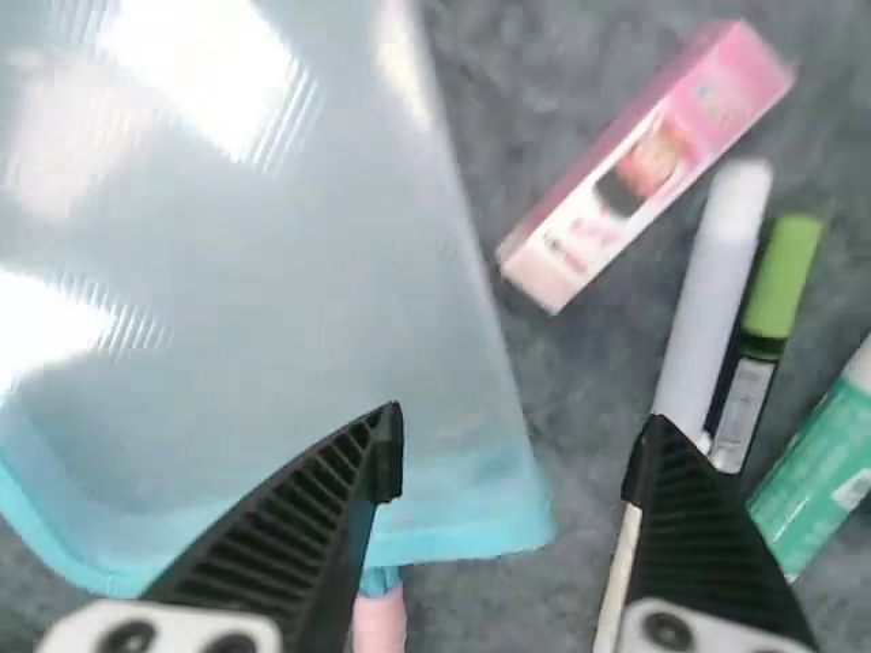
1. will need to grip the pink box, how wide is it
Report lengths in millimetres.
Maybe 20mm.
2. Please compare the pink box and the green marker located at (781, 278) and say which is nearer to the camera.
It looks like the pink box is nearer.
